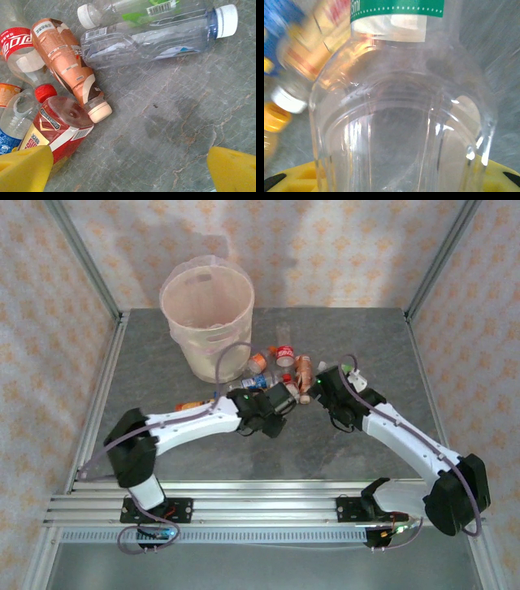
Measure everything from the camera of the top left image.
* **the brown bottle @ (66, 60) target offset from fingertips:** 3.4 inches to the left, then 0.9 inches up, then 5.6 inches forward.
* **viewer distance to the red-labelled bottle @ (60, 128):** 7.6 inches.
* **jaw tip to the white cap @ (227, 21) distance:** 6.4 inches.
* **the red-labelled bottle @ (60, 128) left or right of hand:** Left.
